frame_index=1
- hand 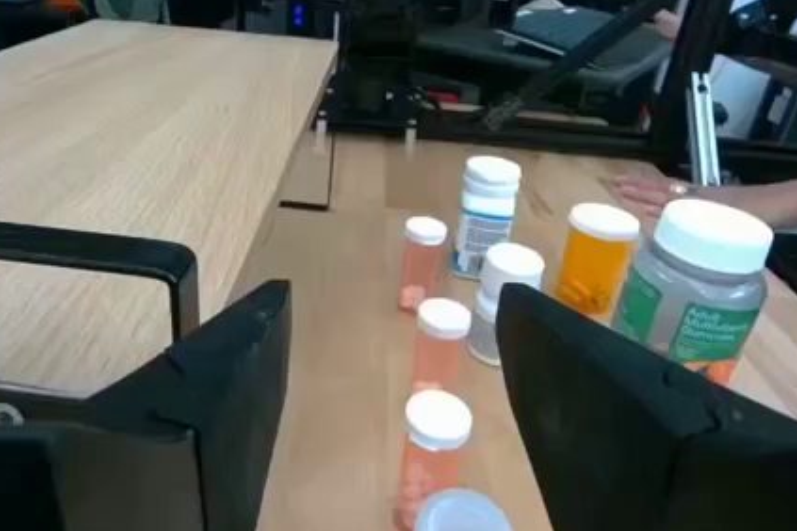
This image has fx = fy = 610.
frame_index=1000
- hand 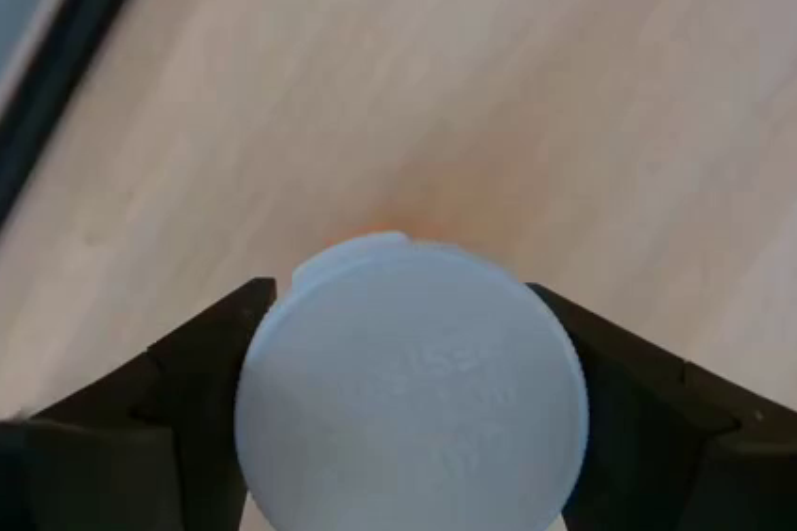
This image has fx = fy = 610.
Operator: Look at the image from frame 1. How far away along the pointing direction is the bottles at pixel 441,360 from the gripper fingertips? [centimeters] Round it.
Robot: About 17 centimeters.
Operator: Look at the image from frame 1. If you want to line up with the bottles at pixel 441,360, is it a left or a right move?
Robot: right
